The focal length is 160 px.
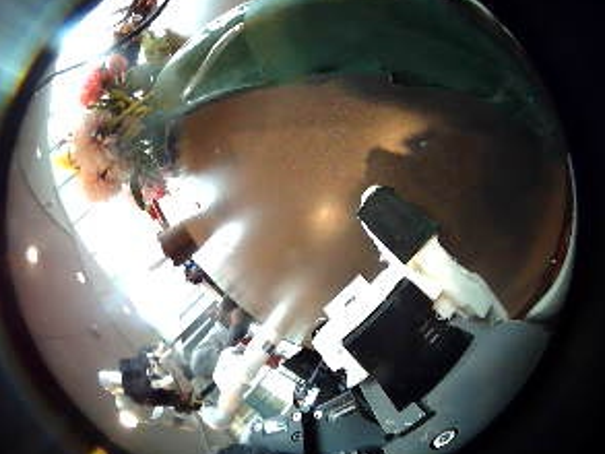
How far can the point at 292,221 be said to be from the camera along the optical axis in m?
0.133

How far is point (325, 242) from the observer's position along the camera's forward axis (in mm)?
128

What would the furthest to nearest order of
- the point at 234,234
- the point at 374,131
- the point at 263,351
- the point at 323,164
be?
the point at 263,351
the point at 234,234
the point at 323,164
the point at 374,131

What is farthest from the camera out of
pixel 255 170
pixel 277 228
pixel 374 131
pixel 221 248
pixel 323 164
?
pixel 221 248

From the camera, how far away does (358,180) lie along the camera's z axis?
0.277ft

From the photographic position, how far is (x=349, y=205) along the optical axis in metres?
0.096

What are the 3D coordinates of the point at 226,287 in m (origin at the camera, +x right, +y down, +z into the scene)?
(-0.270, 0.224, 0.505)

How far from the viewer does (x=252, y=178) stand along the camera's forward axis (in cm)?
12.6

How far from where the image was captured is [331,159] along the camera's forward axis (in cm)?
8.5

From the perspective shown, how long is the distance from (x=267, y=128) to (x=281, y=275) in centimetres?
17.2

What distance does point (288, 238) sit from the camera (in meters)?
0.149

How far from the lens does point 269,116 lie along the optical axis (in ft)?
0.278

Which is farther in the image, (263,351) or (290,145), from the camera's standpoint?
(263,351)

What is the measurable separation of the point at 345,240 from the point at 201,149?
17.3 centimetres

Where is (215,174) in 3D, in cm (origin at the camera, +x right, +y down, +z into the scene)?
(-9.5, -5.7, 15.0)

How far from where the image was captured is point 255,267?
0.234 metres

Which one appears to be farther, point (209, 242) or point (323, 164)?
point (209, 242)

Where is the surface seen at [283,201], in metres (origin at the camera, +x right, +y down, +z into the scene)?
(-0.015, -0.021, 0.123)

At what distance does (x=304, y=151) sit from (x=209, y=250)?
0.350 meters

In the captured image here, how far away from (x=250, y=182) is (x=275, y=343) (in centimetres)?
64.0

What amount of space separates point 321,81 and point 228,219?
0.184 m

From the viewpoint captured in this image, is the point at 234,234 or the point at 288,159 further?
the point at 234,234

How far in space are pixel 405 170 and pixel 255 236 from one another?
0.161m
